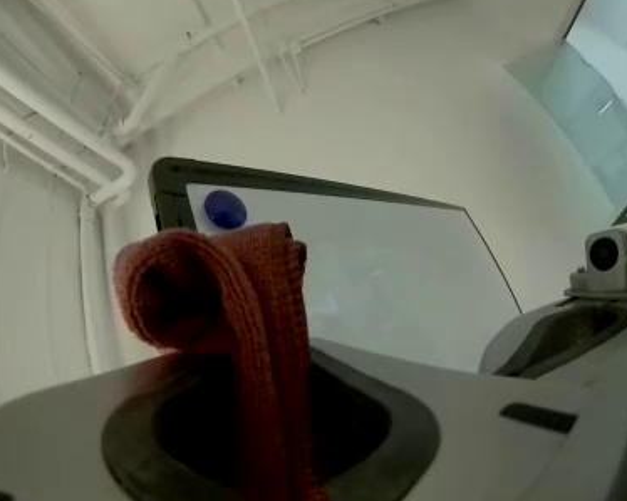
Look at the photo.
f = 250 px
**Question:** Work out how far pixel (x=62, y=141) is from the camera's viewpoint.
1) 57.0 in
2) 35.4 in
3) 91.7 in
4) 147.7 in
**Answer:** 2

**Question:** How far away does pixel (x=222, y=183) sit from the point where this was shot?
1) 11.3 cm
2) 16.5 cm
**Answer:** 2

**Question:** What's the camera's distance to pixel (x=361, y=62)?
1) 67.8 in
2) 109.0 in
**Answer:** 1

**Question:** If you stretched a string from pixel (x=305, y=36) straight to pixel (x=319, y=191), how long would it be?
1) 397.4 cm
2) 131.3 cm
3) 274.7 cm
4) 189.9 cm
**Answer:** 4

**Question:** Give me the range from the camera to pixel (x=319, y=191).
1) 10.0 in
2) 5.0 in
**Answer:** 1

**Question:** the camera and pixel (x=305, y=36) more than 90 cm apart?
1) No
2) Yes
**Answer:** 2

